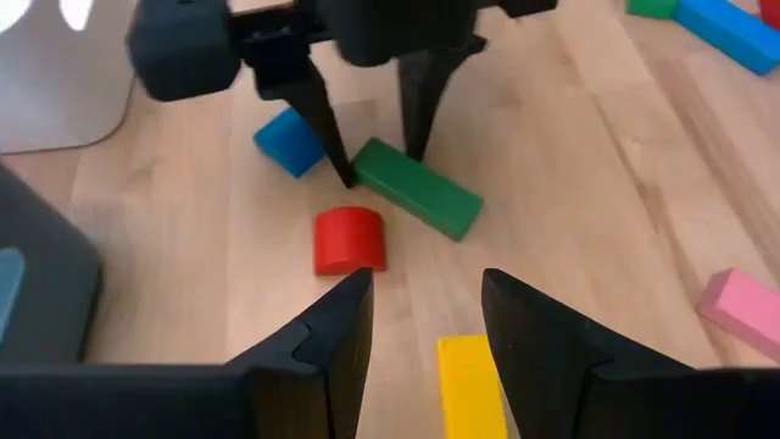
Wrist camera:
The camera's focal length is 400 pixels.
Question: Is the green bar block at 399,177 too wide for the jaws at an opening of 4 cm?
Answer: no

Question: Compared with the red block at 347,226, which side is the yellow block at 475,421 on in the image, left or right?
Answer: right

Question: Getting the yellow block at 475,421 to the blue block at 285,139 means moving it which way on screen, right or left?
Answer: left

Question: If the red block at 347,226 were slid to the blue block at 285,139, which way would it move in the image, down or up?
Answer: up

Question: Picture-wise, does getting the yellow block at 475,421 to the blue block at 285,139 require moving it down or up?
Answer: up

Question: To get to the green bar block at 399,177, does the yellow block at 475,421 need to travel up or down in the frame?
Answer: up

